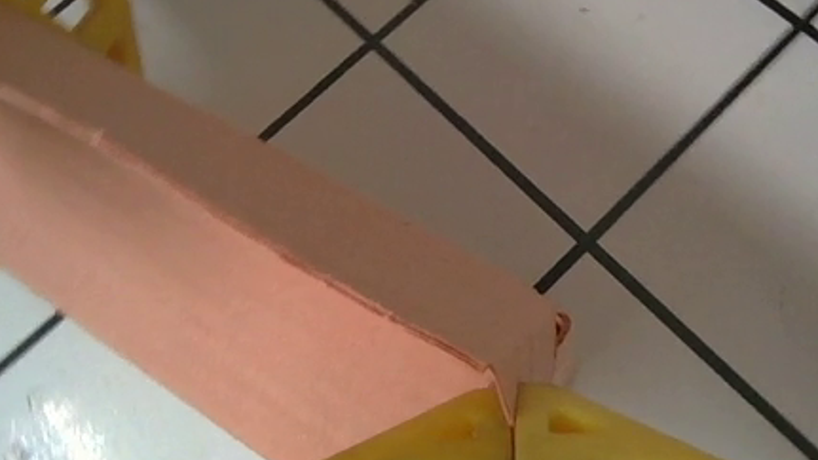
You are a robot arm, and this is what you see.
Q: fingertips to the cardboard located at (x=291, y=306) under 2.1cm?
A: No.
